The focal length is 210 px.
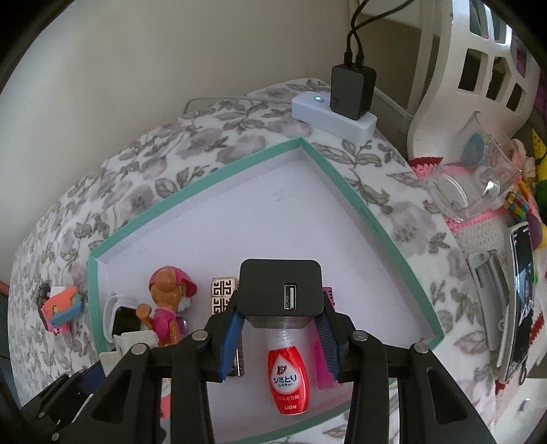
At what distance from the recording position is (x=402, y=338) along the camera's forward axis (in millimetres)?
137

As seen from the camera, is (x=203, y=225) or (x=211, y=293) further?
(x=203, y=225)

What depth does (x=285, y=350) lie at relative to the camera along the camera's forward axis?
13.2 centimetres

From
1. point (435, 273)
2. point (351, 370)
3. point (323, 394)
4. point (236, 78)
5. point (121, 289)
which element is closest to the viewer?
point (351, 370)

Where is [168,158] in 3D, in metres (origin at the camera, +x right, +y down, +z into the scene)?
(-0.164, -0.124, 0.269)

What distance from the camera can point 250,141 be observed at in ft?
0.832

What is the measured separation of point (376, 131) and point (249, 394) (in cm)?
33.9

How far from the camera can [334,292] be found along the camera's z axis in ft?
0.532

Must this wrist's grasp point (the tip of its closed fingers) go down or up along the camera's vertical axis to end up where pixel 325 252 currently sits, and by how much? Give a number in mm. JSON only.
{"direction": "up", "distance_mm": 27}

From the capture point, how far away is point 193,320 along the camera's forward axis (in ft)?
0.543

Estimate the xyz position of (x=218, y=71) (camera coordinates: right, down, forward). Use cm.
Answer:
(-11.4, -32.9, 29.8)

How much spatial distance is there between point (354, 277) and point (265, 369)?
10.4 centimetres

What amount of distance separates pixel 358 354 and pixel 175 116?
480 millimetres

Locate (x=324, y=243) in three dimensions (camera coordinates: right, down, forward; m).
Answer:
(0.041, 0.002, 0.181)

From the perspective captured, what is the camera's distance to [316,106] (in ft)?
0.761

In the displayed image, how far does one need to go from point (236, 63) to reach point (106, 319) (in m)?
0.460

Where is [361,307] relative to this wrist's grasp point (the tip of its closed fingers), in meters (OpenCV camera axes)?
(0.067, 0.017, 0.025)

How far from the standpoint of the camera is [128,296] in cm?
17.8

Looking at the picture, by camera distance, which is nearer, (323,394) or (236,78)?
(323,394)

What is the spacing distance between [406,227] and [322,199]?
90 mm

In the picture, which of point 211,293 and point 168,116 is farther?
point 168,116

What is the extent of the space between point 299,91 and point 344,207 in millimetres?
262

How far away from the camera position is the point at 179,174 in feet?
0.792

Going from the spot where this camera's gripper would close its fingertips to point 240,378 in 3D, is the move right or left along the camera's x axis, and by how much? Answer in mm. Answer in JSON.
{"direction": "left", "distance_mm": 30}

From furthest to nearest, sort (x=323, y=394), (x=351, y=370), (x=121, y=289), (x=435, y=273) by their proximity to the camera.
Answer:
(x=121, y=289) > (x=435, y=273) > (x=323, y=394) > (x=351, y=370)

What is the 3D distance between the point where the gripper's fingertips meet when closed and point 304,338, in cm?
4.7

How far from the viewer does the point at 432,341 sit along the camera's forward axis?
11.4 centimetres
